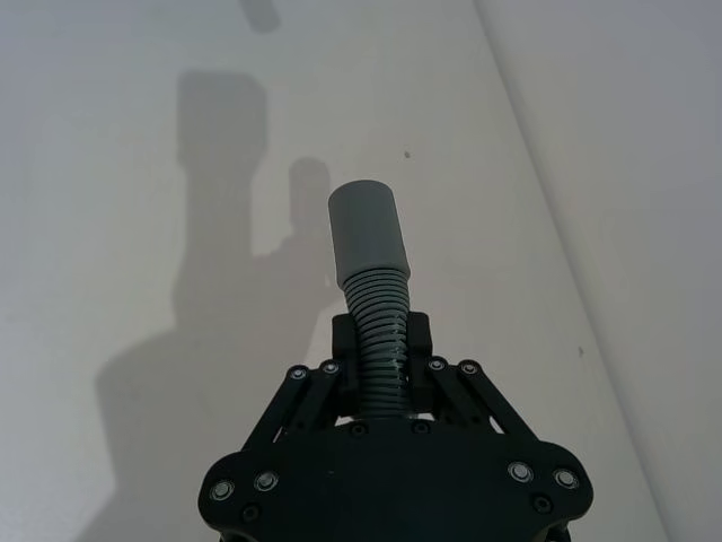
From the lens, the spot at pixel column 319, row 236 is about thirty centimetres away.
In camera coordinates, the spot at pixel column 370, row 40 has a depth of thirty-four centimetres.
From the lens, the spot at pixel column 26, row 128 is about twenty-three centimetres away.
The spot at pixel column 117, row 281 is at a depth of twenty-four centimetres.
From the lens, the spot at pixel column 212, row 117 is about twenty-seven centimetres away.
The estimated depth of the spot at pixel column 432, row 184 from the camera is thirty-six centimetres.
